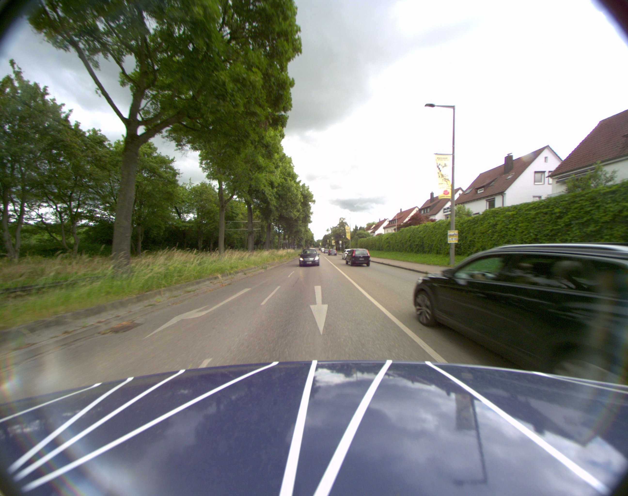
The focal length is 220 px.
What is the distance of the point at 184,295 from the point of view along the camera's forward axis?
25.7 ft

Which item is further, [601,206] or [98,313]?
[601,206]

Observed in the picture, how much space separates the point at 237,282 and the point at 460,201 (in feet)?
119

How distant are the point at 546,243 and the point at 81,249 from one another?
110 feet

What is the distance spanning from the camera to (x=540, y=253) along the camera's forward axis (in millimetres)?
10821

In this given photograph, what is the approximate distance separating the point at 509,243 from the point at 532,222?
163 centimetres

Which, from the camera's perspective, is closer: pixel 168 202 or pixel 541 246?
pixel 541 246

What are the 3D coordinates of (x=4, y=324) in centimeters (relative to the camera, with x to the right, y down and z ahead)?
(-543, 129, 385)

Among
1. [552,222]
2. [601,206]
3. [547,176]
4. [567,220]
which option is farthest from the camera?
[547,176]

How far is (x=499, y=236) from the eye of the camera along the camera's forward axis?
1314 cm

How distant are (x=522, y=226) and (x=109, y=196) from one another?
33505 millimetres

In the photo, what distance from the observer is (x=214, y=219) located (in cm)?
3993

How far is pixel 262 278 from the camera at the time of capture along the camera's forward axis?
1281 cm

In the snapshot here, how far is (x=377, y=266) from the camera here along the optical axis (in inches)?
782

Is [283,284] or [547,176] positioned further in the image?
[547,176]

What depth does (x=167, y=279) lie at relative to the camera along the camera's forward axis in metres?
7.65

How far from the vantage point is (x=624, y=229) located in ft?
26.1

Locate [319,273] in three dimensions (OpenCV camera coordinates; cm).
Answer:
(30, 149, 1452)

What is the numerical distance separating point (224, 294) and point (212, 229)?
34479 millimetres

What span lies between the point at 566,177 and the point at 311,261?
23899mm

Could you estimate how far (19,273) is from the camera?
40.3 feet

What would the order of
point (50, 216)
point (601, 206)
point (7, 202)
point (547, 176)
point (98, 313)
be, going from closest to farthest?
point (98, 313), point (601, 206), point (7, 202), point (50, 216), point (547, 176)

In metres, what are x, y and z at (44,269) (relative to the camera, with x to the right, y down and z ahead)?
(-16.58, 1.18, 13.52)
